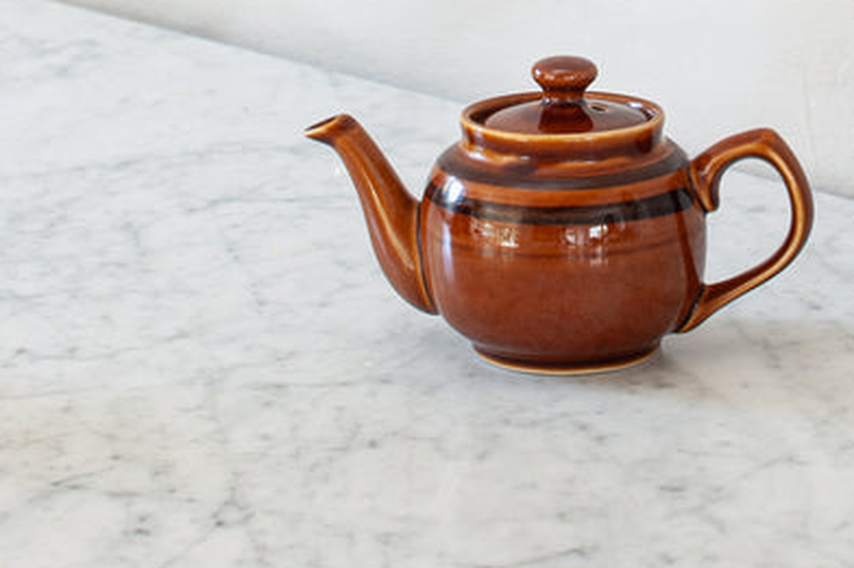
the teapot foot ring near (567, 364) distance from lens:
0.843 m
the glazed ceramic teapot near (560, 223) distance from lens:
0.809 m
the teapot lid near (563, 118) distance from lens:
0.834 m
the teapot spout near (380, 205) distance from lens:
0.862 m
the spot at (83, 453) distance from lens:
0.782 m
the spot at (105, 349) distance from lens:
0.872 m
